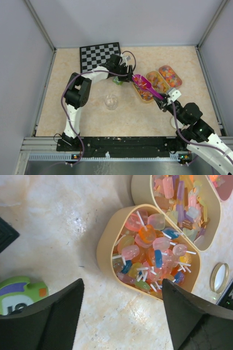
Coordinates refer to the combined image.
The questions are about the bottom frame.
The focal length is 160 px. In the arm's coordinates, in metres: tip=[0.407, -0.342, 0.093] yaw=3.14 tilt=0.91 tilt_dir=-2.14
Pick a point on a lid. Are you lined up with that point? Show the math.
Lid: at (220, 277)
Going straight down, the gripper lands at: (93, 271)
Gap right in the image ~ 0.378 m
Gap up in the image ~ -0.060 m
Image right, in the arm's axes = (cos(yaw), sin(yaw)) = (cos(3.14), sin(3.14)) = (-1.000, 0.002)
Image up, in the arm's axes = (-sin(yaw), cos(yaw)) = (-0.002, -1.000)
Move = gap right * image right + gap up * image up = 0.378 * (-1.000, 0.002) + (-0.060) * (-0.002, -1.000) = (-0.378, 0.061) m
Target = tip + move = (0.407, -0.342) + (-0.378, 0.061) = (0.029, -0.281) m
Length of the move = sqrt((-0.378)**2 + 0.061**2) = 0.383 m
Lined up (within 0.02 m)? 0.383 >= 0.02, so no
